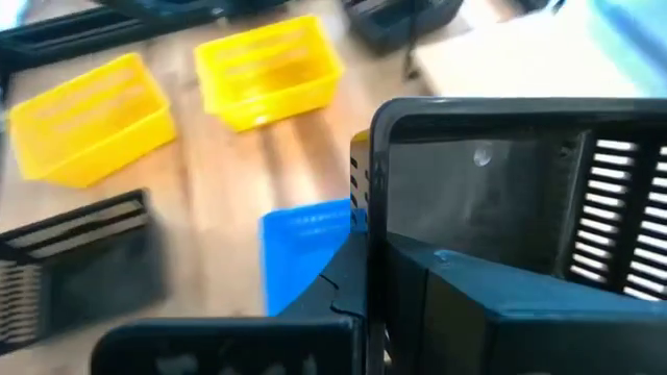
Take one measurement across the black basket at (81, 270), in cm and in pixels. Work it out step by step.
Real size ≈ 10.7 cm
Opposite edges: (53, 217), (88, 322)
Apparent size = √((88 − 53)² + (322 − 217)²) = 111 px
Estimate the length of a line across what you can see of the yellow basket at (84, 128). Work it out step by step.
Real size ≈ 12.0 cm
Opposite edges: (68, 81), (111, 171)
Apparent size = √((111 − 68)² + (171 − 81)²) = 100 px
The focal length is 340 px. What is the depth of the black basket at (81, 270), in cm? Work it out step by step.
Distance from the camera = focal length × real size / apparent size = 340 × 10.7 / 111 = 32.8 cm
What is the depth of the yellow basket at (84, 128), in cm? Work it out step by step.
Distance from the camera = focal length × real size / apparent size = 340 × 12.0 / 100 = 40.8 cm
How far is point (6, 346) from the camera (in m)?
0.30
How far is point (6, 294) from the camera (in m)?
0.32
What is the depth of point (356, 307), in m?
0.06
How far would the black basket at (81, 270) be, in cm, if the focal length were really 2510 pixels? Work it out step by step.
Distance from the camera = focal length × real size / apparent size = 2510 × 10.7 / 111 = 242.0 cm
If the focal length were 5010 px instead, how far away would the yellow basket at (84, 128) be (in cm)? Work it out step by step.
Distance from the camera = focal length × real size / apparent size = 5010 × 12.0 / 100 = 601.2 cm
